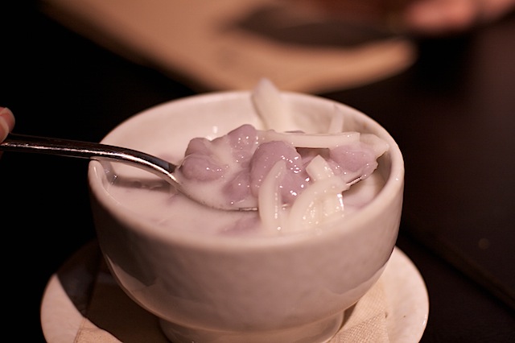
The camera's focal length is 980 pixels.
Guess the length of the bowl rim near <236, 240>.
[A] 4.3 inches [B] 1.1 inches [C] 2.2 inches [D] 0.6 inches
A
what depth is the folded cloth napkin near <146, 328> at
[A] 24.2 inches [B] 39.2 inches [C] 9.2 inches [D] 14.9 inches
D
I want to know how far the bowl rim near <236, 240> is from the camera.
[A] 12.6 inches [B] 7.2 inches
A
